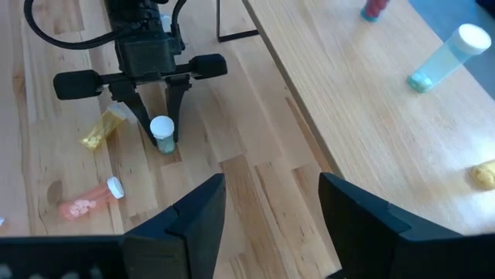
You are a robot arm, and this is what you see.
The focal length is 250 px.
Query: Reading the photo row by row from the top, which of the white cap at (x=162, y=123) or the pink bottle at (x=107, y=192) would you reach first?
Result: the white cap
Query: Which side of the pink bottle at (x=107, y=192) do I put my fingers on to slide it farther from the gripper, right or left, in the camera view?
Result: right
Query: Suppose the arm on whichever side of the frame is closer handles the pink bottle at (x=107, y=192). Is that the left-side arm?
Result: yes
